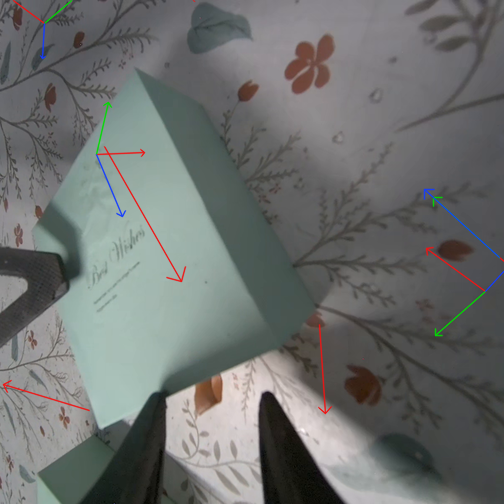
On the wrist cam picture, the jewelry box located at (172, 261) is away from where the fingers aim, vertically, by 2 inches up.
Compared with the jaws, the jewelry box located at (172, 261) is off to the left.
